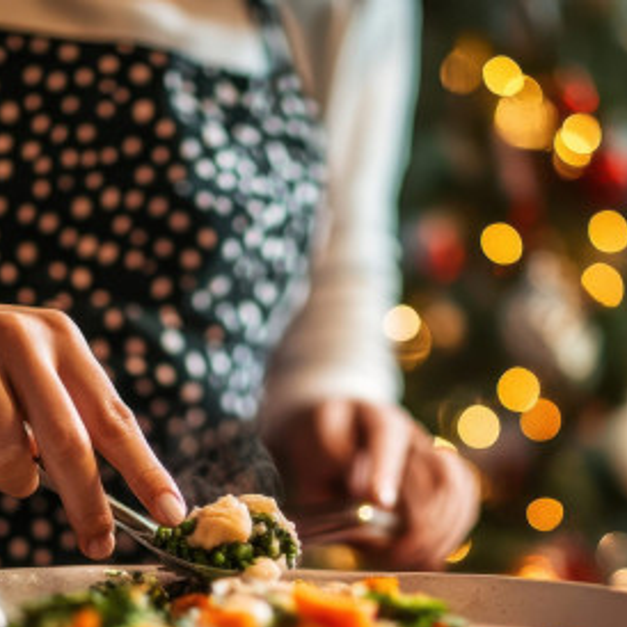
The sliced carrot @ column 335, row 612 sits 65.5 centimeters from the camera.
